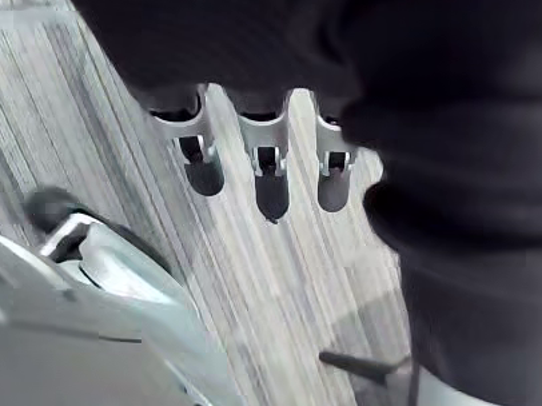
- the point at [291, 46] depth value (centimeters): 8.1
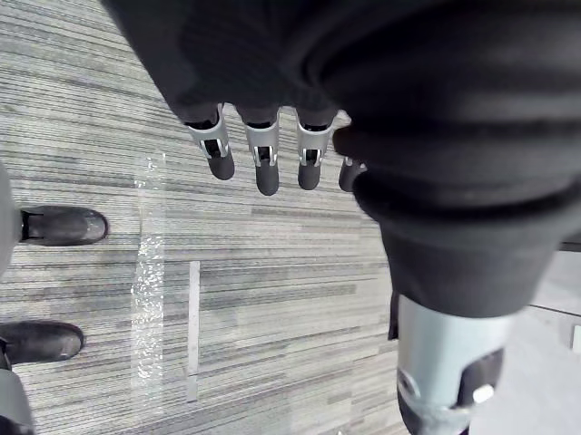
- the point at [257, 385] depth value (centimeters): 66.3
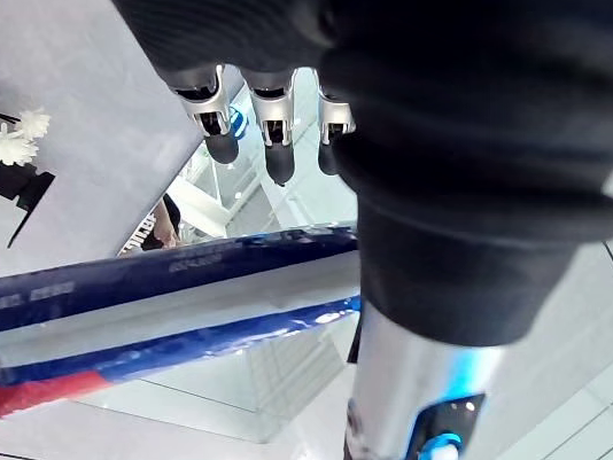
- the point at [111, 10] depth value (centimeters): 43.8
